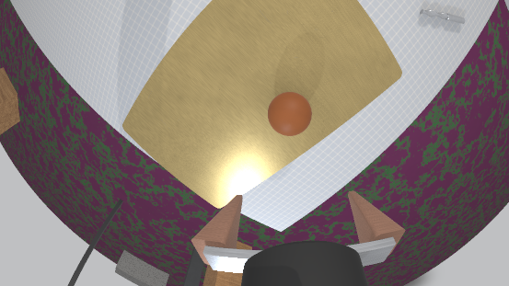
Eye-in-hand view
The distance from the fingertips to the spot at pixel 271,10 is 21.5 cm.
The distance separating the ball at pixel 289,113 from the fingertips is 10.7 cm.
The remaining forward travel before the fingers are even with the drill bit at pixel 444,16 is 14.6 cm.
